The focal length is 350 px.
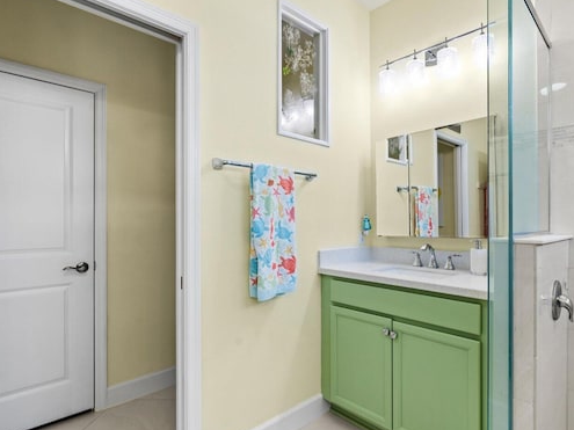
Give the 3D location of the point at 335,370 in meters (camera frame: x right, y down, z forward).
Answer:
(0.29, 0.92, 2.01)

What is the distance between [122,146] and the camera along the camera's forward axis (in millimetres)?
2426

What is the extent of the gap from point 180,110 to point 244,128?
319mm

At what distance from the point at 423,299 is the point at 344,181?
3.32 feet

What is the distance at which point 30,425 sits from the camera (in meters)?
2.09

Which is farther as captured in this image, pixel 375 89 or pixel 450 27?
pixel 375 89

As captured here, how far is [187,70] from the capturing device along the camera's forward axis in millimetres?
1570

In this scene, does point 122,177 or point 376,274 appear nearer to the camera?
point 376,274

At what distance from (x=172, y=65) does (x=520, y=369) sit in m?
2.83

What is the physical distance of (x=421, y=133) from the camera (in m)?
2.14

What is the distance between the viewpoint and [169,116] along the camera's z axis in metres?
2.67

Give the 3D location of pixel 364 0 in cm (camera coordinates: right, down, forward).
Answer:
(55, -151, 241)

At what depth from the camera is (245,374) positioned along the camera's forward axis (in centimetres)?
175

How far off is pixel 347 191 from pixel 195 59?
121 cm

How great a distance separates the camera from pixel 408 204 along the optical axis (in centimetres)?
218

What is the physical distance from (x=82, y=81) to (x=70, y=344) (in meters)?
1.61

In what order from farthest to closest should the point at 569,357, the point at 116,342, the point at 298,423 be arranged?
the point at 116,342 → the point at 298,423 → the point at 569,357

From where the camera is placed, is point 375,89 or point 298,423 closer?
point 298,423

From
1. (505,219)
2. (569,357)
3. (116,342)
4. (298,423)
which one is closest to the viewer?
(505,219)

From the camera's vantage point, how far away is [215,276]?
166 cm

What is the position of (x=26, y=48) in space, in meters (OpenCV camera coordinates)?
(-1.45, -0.93, 2.10)

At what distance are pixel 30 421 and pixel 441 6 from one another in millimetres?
3441

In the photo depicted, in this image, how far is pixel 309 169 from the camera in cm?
207
